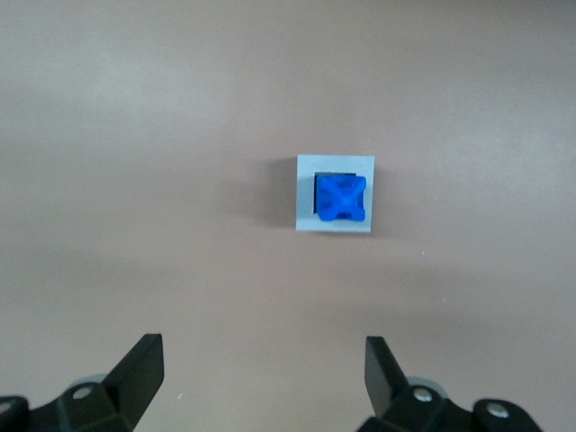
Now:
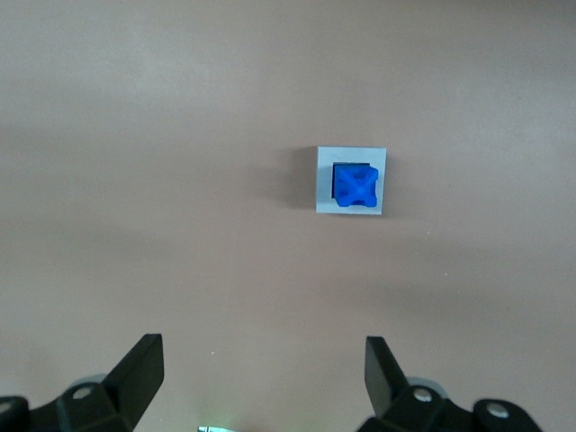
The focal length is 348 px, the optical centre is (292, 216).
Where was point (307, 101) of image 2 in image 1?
[286, 107]
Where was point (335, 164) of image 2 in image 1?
[317, 174]
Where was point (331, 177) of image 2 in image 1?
[313, 190]
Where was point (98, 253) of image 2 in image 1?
[47, 280]
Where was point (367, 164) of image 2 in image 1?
[353, 174]
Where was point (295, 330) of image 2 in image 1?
[275, 367]
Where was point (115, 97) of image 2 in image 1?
[71, 103]
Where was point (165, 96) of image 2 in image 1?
[127, 102]
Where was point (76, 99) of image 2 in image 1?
[27, 104]
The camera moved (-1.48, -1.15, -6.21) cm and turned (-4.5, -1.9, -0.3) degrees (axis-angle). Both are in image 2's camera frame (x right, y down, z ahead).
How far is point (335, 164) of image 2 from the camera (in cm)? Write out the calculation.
Same point in image 1: (317, 174)
Lens distortion: small
With the camera's turn undone = (317, 174) rotated by (4.5, 1.9, 0.3) degrees = (329, 146)
Parallax in y = 146 - 164 = -18 px
Pixels from centre = 146 - 216 = -70 px
Depth = (focal length × move down - pixels from centre × move ahead) / parallax = (348 × (-1.15) - (-70) × (-6.21)) / (-18) = (-400.2 - 434.7) / (-18) = -834.9 / (-18) = 46.4 cm
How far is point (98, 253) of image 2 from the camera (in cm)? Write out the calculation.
Same point in image 1: (47, 280)
Lens distortion: small
With the camera's turn undone = (47, 280) rotated by (4.5, 1.9, 0.3) degrees = (66, 250)
Parallax in x = 66 - 98 = -32 px
Pixels from centre = 66 - 292 = -226 px
Depth = (focal length × move right - pixels from centre × move ahead) / parallax = (348 × (-1.48) - (-226) × (-6.21)) / (-32) = (-515.04 - 1403.46) / (-32) = -1918.5 / (-32) = 60.0 cm
